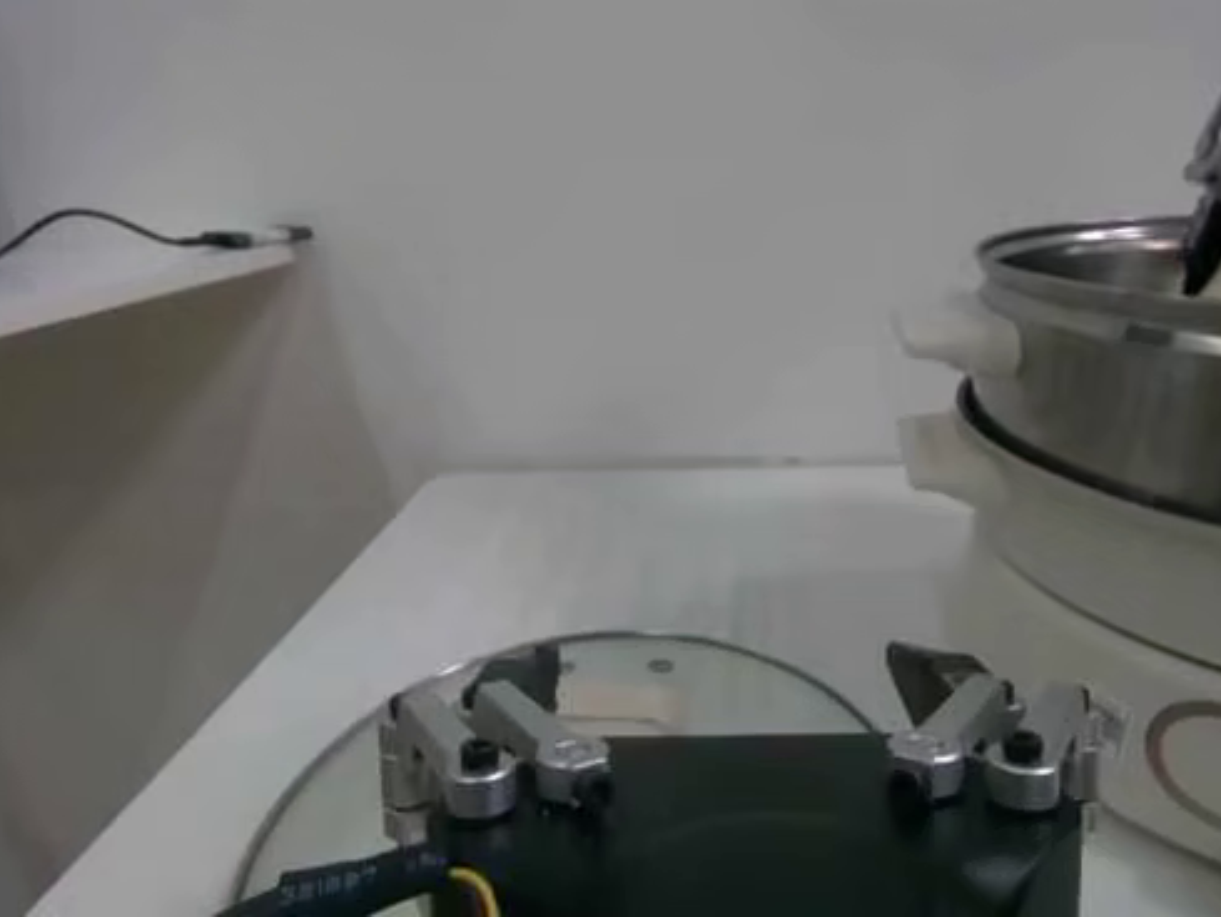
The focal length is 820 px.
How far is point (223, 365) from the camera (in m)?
0.725
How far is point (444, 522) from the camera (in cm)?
64.1
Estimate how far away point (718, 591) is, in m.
0.526
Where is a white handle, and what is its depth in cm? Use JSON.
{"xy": [960, 335], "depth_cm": 33.4}
